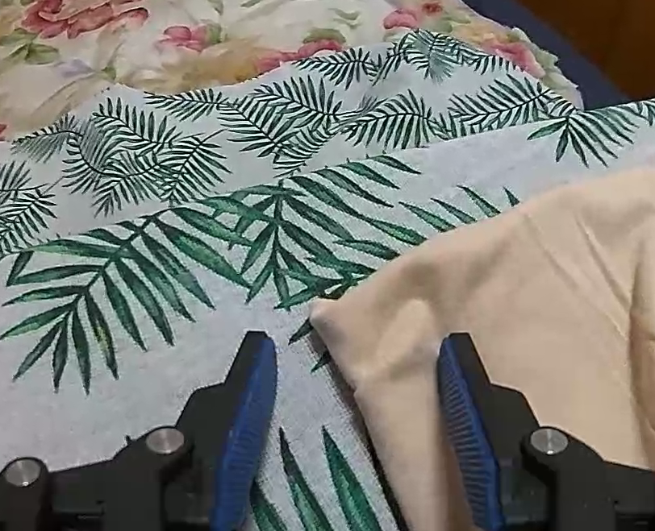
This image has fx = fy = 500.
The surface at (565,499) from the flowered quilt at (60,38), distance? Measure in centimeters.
90.4 cm
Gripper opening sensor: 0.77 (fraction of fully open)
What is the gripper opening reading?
The gripper opening reads 0.77 of fully open.
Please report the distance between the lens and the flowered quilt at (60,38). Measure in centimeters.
69.4 cm
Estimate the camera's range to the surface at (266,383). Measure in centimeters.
11.0 cm
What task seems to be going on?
Handling or folding cloth
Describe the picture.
A black gripper with blue pads reaches toward a beige cloth lying on white fabric with green leaf prints, with a floral fabric behind.
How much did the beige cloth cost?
Can't tell from the photo
